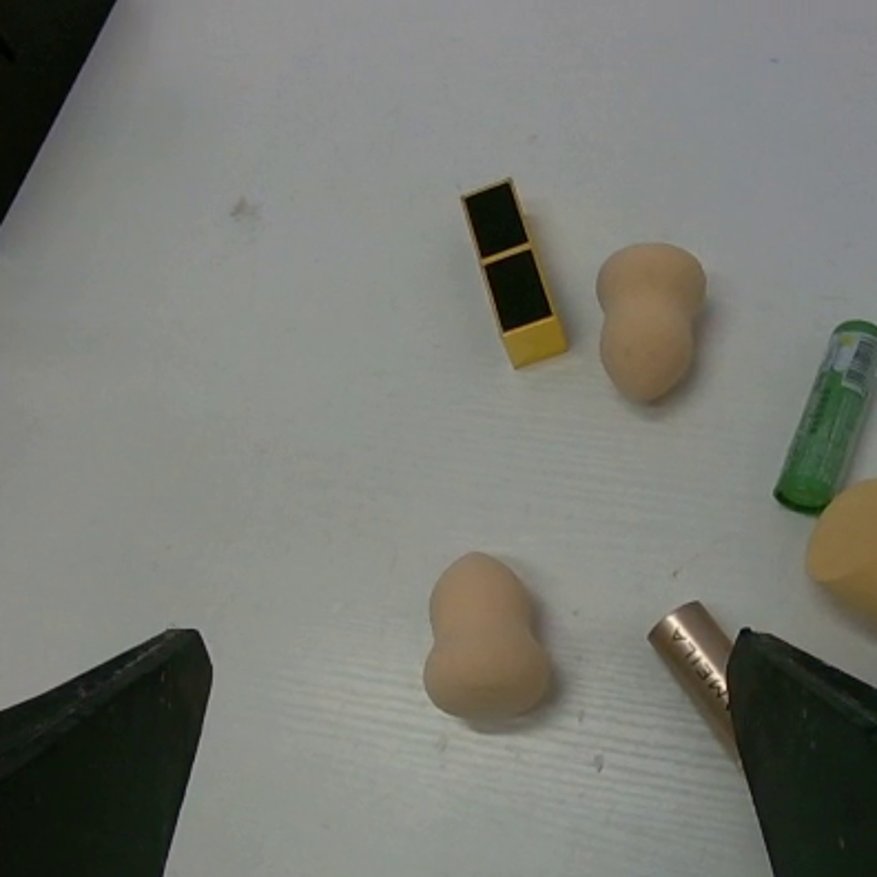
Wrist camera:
- Panning a tight window horizontally from the green tube at column 829, row 413 toward the rose-gold tube at column 696, row 661: is that a pan to the left or right?
= left
- Counting pixel columns from the left edge, does the green tube at column 829, row 413 sit in a higher-numbered column than the peach sponge?
= yes
- Which of the rose-gold tube at column 696, row 661 or the peach sponge would a right-to-left scan of the image pass over first?
= the rose-gold tube
- With a dark bar growing down from the image's top, would the green tube at column 829, row 413 stay uncovered longer than the peach sponge?
= no
- A scan reads the image's pixels row by row starting from the bottom. Which does it reach first, the rose-gold tube at column 696, row 661 or the green tube at column 829, row 413?
= the rose-gold tube
